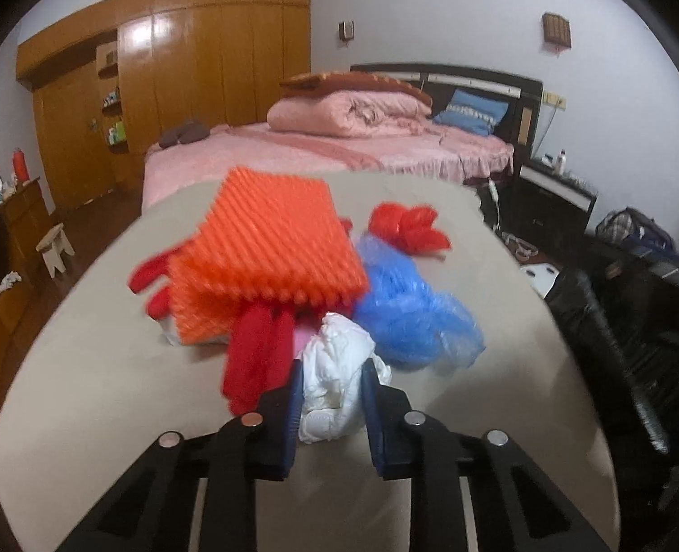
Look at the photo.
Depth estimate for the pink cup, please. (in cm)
No pink cup in view, so I can't say.

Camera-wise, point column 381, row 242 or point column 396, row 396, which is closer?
point column 396, row 396

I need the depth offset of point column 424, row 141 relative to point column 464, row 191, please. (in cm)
approximately 71.0 centimetres

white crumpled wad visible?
yes

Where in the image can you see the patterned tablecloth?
I can't spot any patterned tablecloth.

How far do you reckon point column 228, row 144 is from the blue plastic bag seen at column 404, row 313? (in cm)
approximately 131.4 centimetres

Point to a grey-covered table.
column 107, row 358

